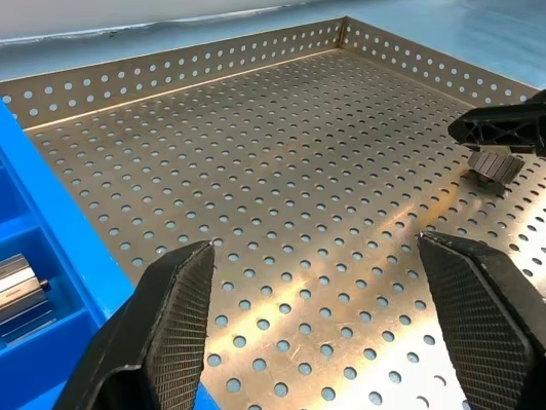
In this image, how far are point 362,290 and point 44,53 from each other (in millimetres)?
409

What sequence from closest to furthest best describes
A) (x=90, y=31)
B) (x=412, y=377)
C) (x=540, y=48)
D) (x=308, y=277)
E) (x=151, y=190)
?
(x=412, y=377)
(x=308, y=277)
(x=151, y=190)
(x=90, y=31)
(x=540, y=48)

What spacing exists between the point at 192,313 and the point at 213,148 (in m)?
0.246

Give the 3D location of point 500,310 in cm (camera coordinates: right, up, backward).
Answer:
(3.9, -1.8, -6.9)

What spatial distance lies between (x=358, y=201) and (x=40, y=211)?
0.199m

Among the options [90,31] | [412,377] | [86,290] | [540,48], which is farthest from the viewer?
[540,48]

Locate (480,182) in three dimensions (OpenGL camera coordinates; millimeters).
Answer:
(167, 18, -320)

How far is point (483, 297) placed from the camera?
7.4 centimetres

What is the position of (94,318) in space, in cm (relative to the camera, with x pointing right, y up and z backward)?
(-6.5, -4.1, -14.7)

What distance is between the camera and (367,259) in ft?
0.813

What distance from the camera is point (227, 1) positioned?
1.846ft

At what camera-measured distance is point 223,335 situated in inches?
7.96

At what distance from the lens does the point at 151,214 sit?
0.861 feet

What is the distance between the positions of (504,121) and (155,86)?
29.3 cm

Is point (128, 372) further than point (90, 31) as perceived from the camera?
No

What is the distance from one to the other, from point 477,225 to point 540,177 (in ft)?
0.330

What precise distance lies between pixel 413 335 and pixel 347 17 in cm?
41.6

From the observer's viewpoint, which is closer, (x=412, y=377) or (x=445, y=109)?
(x=412, y=377)

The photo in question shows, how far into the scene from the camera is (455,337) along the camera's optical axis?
0.288 feet

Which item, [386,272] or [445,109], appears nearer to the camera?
[386,272]

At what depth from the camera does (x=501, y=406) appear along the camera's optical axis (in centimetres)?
6.9

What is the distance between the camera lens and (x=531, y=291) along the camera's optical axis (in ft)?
0.233

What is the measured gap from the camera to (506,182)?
31.7 centimetres
